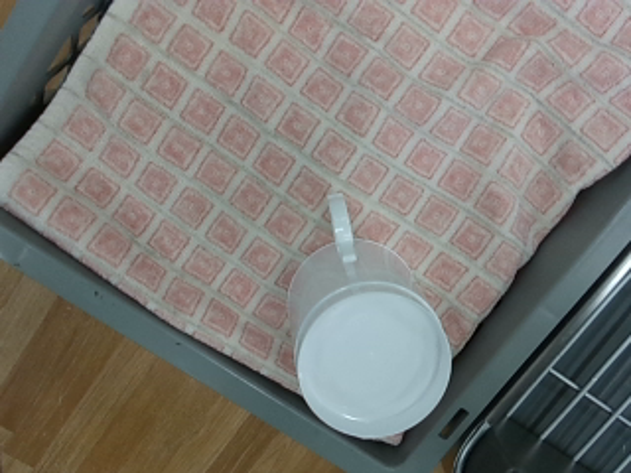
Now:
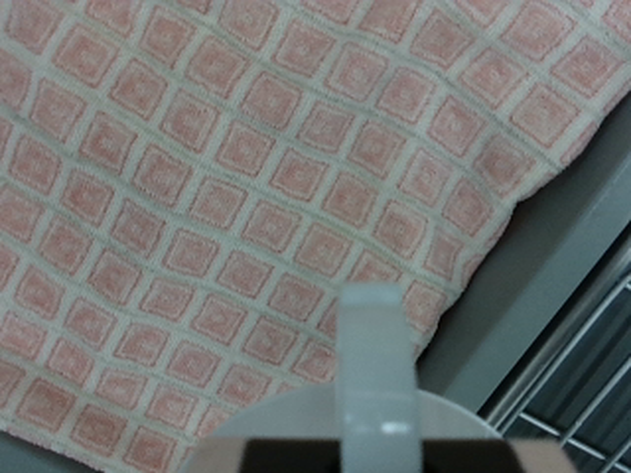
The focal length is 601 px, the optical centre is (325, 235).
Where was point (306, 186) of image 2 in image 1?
[429, 167]
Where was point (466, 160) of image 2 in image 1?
[545, 158]
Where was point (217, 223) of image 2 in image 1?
[365, 189]
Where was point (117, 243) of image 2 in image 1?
[290, 198]
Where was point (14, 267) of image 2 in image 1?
[209, 211]
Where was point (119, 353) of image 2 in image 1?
[278, 283]
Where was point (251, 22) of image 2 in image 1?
[408, 50]
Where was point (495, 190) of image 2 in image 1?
[566, 179]
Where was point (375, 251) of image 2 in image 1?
[475, 218]
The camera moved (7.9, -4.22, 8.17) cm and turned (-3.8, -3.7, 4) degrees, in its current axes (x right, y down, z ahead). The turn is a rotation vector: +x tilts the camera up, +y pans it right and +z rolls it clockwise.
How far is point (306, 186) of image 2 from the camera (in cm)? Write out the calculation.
In image 1: (429, 167)
Lens distortion: small
Corrected for the turn = (429, 167) rotated by (3.8, 3.7, -4) degrees = (464, 116)
Shift in x = 464 - 306 = 158 px
Pixels from centre = 464 - 325 = 139 px
Depth = (focal length * move right - pixels from centre * move ahead) / shift = (601 * 7.9 - 139 * 8.17) / 158 = (4747.9 - 1135.63) / 158 = 3612.27 / 158 = 22.9 cm
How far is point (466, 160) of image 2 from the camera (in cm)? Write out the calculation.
In image 1: (545, 158)
Lens distortion: small
Corrected for the turn = (545, 158) rotated by (3.8, 3.7, -4) degrees = (585, 97)
Shift in x = 585 - 466 = 119 px
Pixels from centre = 585 - 325 = 260 px
Depth = (focal length * move right - pixels from centre * move ahead) / shift = (601 * 7.9 - 260 * 8.17) / 119 = (4747.9 - 2124.2) / 119 = 2623.7 / 119 = 22.0 cm
